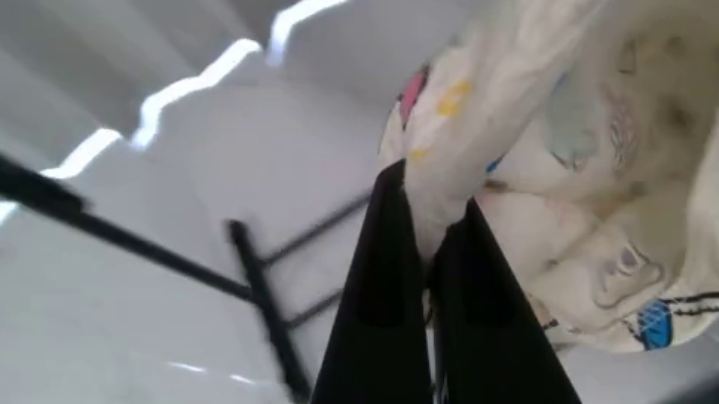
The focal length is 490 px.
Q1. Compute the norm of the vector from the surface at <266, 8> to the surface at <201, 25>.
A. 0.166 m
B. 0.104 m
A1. A. 0.166 m

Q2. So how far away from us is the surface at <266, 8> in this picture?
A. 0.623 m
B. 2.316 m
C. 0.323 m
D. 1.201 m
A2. D. 1.201 m

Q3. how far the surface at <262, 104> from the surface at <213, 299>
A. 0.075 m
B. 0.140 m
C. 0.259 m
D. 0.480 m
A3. D. 0.480 m

